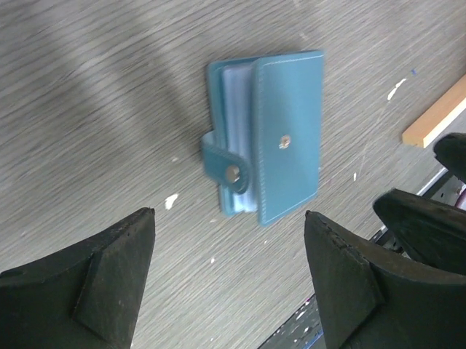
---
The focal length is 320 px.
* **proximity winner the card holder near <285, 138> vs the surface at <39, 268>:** surface at <39, 268>
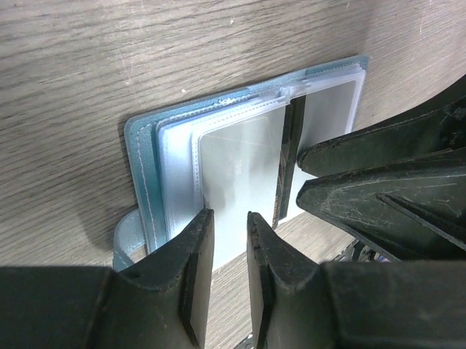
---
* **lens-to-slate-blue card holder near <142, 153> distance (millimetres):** 121
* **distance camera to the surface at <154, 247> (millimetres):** 149
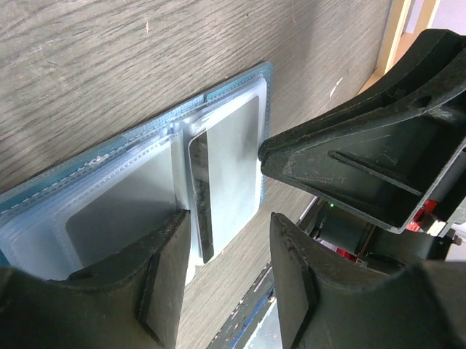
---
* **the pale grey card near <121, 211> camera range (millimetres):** 115
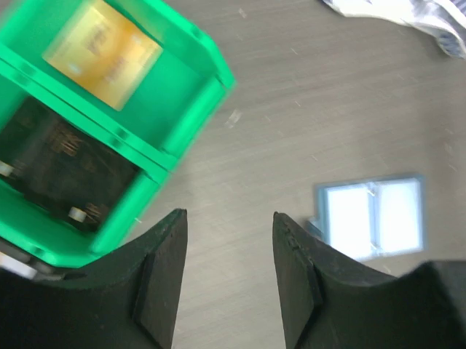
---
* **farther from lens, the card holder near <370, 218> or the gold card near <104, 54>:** card holder
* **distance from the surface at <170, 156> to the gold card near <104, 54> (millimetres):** 131
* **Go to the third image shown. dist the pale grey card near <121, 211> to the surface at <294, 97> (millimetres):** 155
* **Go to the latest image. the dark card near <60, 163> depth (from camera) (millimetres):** 322
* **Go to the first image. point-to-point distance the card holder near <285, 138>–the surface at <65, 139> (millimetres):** 122
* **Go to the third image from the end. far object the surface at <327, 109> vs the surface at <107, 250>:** surface at <327, 109>
